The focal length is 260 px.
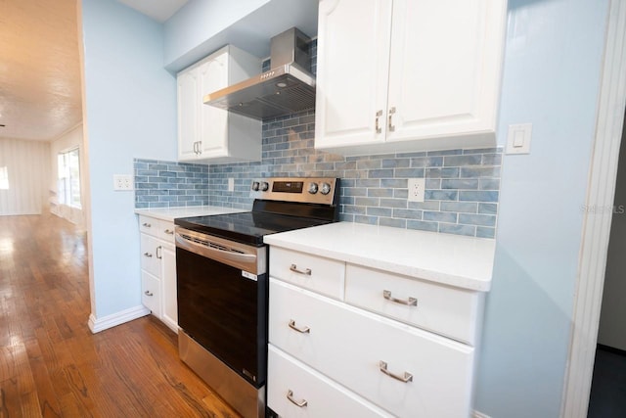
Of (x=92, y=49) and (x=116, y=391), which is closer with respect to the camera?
(x=116, y=391)

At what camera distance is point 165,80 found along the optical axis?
2205mm

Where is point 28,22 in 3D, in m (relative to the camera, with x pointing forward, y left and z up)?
(2.15, 2.39, 1.57)

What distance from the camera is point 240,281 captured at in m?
1.16

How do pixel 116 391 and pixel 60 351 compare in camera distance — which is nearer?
pixel 116 391

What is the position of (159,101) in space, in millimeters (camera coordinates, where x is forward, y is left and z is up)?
(2182, 1304, 917)

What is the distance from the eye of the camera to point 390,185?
140cm

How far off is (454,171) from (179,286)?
5.40ft

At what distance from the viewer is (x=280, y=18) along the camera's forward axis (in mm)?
1467

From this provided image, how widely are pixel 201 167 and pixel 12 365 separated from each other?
181 centimetres

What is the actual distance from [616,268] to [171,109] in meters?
3.58

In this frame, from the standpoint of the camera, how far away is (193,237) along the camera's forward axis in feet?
4.56

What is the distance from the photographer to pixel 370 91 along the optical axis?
1.13m

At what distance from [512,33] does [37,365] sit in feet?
9.85

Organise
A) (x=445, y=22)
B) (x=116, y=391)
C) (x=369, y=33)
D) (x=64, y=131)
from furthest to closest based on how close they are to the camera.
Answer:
(x=64, y=131), (x=116, y=391), (x=369, y=33), (x=445, y=22)

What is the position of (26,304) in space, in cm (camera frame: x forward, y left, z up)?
(227, 254, -85)

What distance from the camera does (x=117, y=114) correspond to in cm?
197

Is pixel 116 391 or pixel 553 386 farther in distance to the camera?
pixel 116 391

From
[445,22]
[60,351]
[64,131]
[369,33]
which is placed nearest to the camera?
[445,22]

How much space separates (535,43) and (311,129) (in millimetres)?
1141

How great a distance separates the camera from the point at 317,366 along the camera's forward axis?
992 mm

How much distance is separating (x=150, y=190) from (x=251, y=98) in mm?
1311

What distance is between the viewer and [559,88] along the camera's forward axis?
0.96 meters
